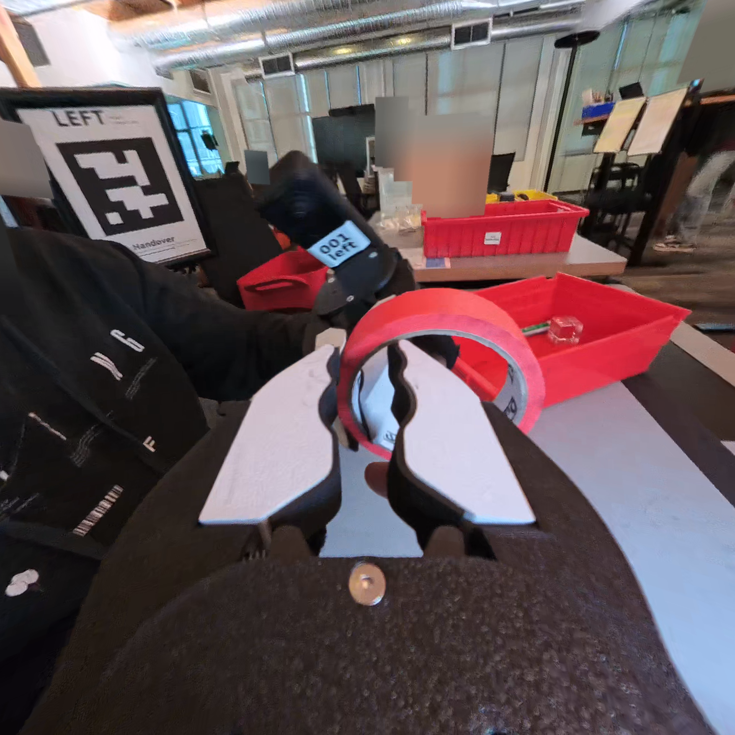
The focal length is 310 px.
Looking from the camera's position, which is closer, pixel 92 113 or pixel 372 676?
pixel 372 676

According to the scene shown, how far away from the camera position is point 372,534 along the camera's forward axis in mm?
301

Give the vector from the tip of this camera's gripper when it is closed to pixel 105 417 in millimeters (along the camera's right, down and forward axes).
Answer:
(-254, 57, 156)

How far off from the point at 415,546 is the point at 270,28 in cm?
654.8

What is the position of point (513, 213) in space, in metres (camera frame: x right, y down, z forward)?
(0.472, -0.500, 0.999)

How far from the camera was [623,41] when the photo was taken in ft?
14.30

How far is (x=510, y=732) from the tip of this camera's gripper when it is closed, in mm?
120

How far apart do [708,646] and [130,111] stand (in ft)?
3.30

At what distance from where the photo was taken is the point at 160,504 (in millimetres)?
65

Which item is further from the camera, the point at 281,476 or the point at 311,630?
the point at 281,476

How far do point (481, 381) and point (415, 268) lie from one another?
0.51 metres

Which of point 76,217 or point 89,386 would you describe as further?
point 76,217

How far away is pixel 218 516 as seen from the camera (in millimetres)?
63

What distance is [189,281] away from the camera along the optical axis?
430 millimetres

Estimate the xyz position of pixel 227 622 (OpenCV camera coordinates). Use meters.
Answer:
(-0.020, 0.037, 0.045)

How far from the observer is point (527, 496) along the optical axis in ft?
0.22

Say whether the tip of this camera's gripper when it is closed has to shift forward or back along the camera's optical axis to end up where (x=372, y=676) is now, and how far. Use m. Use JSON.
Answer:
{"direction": "back", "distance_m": 0.103}

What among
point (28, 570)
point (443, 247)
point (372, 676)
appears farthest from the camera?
point (443, 247)

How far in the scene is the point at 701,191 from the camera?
2.77 metres

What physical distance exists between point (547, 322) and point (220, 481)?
64.6cm

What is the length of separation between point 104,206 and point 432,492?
0.81 metres

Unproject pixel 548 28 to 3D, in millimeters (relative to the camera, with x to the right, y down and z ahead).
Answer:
(2782, -5214, 4743)

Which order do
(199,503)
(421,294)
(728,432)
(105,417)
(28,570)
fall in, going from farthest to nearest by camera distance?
(728,432), (105,417), (28,570), (421,294), (199,503)

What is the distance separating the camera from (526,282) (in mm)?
556

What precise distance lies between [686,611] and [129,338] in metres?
0.57

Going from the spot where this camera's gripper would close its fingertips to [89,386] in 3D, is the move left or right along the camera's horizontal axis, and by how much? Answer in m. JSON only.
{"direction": "left", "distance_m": 0.272}

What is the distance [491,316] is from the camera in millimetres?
122
